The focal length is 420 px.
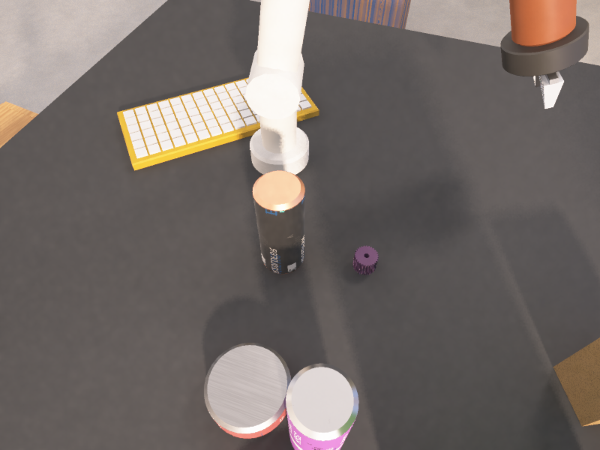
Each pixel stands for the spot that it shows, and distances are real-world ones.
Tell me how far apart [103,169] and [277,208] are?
0.347m

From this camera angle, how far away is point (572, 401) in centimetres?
41.9

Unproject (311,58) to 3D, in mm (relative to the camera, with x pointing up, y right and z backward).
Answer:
(314, 22, -783)

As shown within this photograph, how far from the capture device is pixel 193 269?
0.515m

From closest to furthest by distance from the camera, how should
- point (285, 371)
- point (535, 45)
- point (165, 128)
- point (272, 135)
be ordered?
point (285, 371)
point (535, 45)
point (272, 135)
point (165, 128)

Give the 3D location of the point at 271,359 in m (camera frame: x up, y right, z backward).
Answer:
(-0.134, -0.028, -0.415)

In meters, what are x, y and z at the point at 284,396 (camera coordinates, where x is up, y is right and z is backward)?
(-0.163, -0.015, -0.394)

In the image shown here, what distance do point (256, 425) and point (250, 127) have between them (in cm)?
43.2

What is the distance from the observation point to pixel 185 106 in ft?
2.211

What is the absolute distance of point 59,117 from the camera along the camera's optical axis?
2.244ft

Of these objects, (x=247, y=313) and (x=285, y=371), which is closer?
(x=285, y=371)

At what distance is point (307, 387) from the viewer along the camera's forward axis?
0.996ft

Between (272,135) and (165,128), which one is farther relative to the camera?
(165,128)

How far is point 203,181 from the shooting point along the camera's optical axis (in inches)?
23.67

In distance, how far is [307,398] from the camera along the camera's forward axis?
0.299 metres

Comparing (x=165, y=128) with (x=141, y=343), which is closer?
(x=141, y=343)

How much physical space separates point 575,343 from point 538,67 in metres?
0.304

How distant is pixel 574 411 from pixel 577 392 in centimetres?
2.2

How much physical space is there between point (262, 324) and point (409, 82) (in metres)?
0.510

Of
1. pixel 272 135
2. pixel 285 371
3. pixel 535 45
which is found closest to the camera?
pixel 285 371

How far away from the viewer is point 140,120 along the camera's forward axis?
2.145 feet

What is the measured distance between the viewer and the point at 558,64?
17.28 inches

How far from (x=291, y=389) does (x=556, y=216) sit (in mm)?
458
